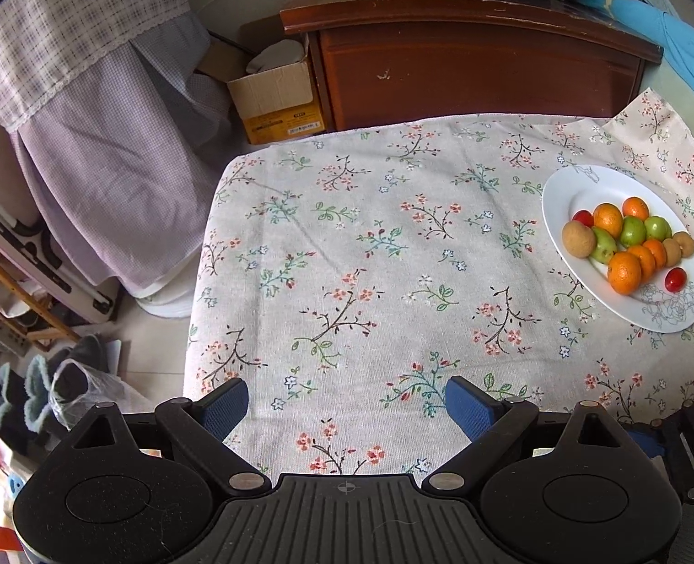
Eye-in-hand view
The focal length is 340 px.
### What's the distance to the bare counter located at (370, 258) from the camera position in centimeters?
It's about 27.4 cm away.

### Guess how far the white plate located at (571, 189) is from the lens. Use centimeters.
Looks like 28.1 cm.

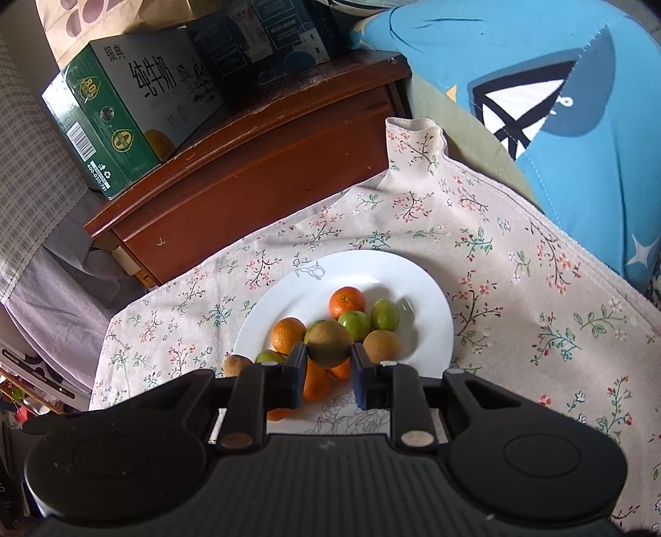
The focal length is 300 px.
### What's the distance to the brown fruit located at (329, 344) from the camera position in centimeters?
It's about 13.9 cm away.

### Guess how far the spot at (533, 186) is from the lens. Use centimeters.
Looks like 15.7 cm.

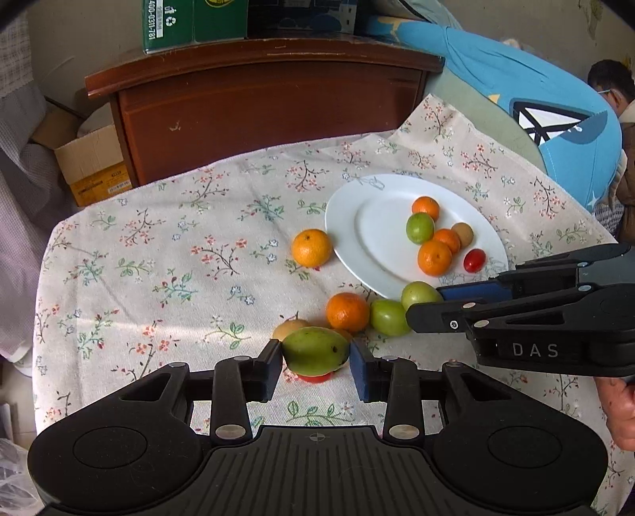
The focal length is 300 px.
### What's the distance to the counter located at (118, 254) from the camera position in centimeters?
It's about 25.2 cm away.

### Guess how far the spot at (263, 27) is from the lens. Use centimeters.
Looks like 41.8 cm.

